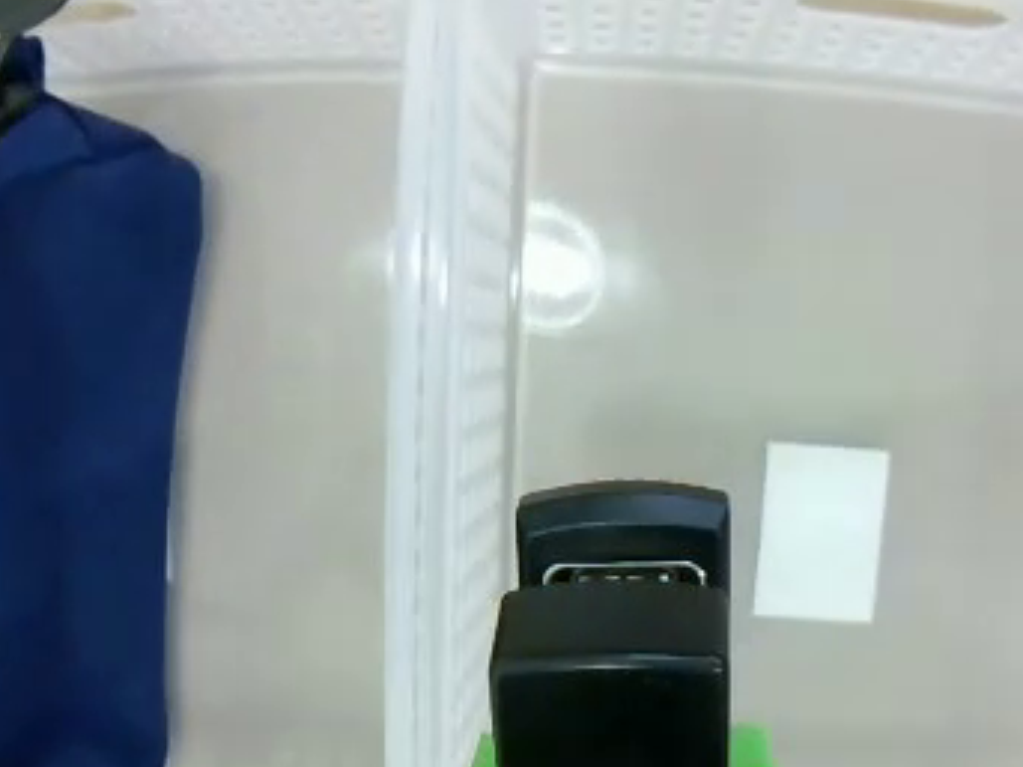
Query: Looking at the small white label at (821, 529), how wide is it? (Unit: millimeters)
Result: 35
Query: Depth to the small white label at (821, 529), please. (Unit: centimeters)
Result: 30.5
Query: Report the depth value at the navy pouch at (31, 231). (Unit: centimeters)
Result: 22.7
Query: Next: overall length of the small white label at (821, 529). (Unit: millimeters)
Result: 49
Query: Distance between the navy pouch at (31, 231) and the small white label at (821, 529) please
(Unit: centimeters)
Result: 22.5
